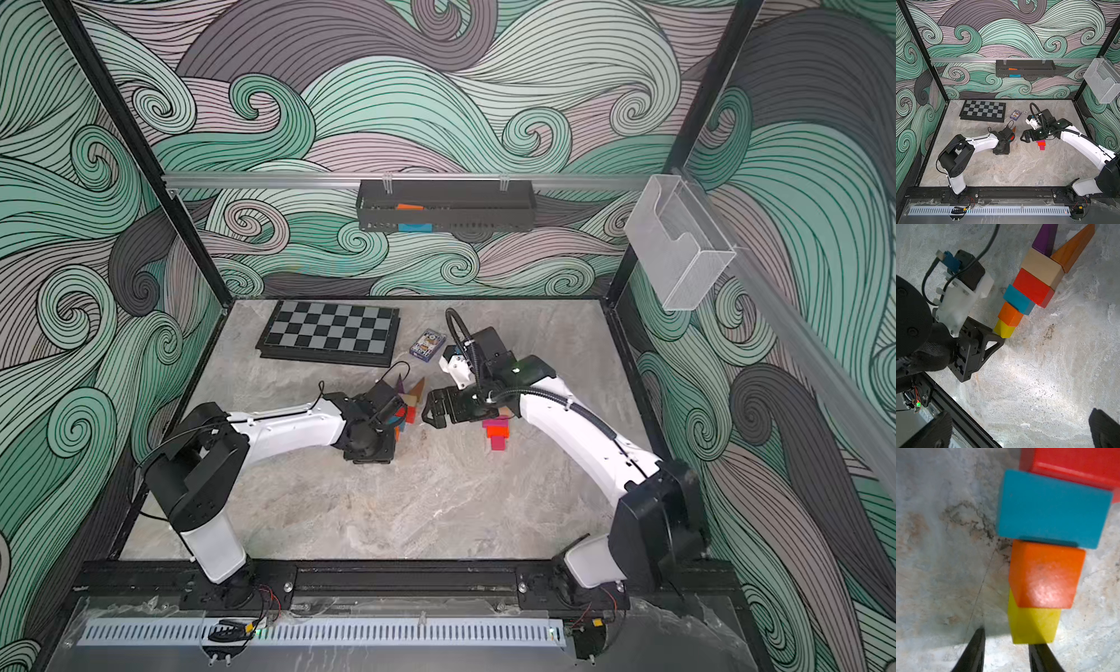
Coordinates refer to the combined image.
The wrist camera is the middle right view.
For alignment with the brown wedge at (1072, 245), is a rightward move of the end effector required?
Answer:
yes
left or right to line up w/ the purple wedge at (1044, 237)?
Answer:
right
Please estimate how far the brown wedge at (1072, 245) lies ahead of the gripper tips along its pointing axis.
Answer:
around 0.175 metres
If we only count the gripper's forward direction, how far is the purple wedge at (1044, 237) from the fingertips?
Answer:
around 0.196 metres
